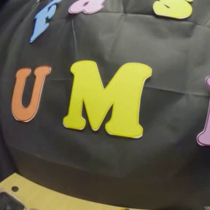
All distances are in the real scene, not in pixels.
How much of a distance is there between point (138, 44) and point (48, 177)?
2.590 ft

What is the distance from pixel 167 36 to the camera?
2.271 ft

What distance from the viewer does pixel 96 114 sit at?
0.738 metres

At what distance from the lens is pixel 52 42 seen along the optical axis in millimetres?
836

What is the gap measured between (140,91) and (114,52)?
0.225 meters

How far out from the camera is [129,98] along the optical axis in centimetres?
70.6

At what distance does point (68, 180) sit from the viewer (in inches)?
30.00

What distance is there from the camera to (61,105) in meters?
0.804

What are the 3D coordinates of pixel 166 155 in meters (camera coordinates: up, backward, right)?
(-0.225, -0.650, 0.241)

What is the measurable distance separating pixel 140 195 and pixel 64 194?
0.390 meters

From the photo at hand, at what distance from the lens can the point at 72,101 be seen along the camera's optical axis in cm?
76.9

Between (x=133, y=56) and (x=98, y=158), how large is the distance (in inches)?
19.58

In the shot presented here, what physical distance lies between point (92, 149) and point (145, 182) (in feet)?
0.920

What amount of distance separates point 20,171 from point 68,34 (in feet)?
2.566

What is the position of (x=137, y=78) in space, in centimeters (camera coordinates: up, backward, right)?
(12.3, -70.5, 12.4)

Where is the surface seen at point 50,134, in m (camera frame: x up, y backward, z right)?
(-0.138, -0.804, -0.265)

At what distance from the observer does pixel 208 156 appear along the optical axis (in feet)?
2.030

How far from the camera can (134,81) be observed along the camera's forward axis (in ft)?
2.316
